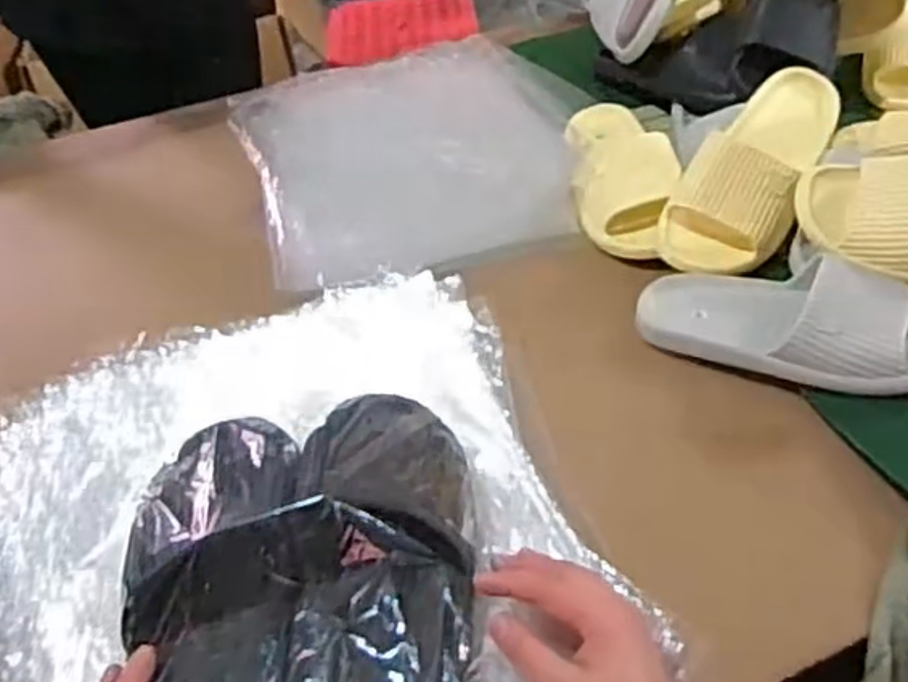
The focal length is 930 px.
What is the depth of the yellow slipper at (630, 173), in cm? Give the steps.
Opposite edges: (624, 107), (624, 262)
True size across the view ~ 15.8 cm
Size in pixels = 262 - 107 = 155 px
Distance from the camera = focal length * true size / size in pixels = 930 * 15.8 / 155 = 94.8 cm
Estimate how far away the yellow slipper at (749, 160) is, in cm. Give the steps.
Opposite edges: (795, 69), (702, 274)
True size across the view ~ 21.5 cm
Size in pixels = sqrt((795 - 702)**2 + (274 - 69)**2) = 225 px
Distance from the camera = focal length * true size / size in pixels = 930 * 21.5 / 225 = 88.9 cm
